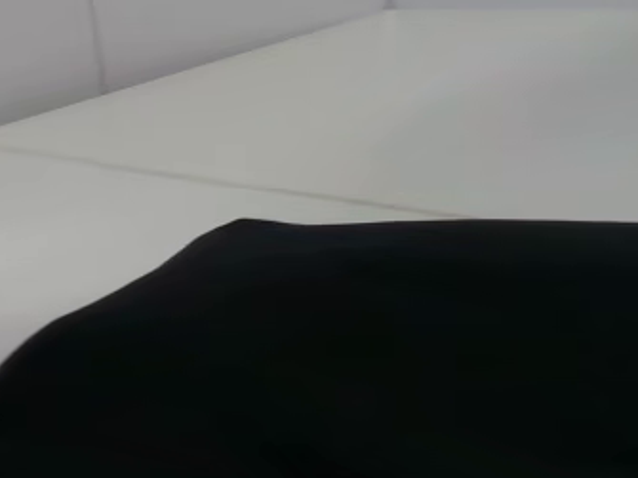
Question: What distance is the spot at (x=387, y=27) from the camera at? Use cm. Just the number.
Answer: 123

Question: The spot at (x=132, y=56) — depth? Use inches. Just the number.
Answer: 43

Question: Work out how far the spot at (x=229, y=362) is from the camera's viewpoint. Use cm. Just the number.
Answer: 45

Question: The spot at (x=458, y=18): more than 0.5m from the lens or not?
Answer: yes

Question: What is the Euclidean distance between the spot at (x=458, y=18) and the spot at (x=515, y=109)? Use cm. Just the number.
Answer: 45

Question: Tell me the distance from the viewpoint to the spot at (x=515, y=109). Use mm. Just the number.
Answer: 821

